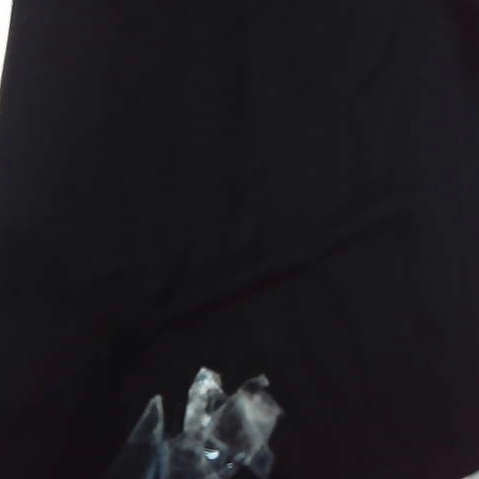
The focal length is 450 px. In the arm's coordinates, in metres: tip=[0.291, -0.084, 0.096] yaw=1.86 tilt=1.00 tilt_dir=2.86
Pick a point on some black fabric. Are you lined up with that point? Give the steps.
Black fabric: pixel (235, 200)
Going straight down, the gripper lands at: (39, 401)
Error right in the picture ~ 0.081 m
Error up in the picture ~ 0.092 m
Picture right, in the arm's axes = (cos(yaw), sin(yaw)) = (cos(1.86), sin(1.86)) = (-0.285, 0.958)
Picture up, in the arm's axes = (-sin(yaw), cos(yaw)) = (-0.958, -0.285)
Move = error right * picture right + error up * picture up = 0.081 * (-0.285, 0.958) + 0.092 * (-0.958, -0.285) = (-0.111, 0.051) m
New position = tip + move = (0.291, -0.084) + (-0.111, 0.051) = (0.180, -0.033) m
Distance to move = sqrt((-0.111)**2 + 0.051**2) = 0.122 m
Lined up (within 0.02 m)? 0.122 >= 0.02, so no
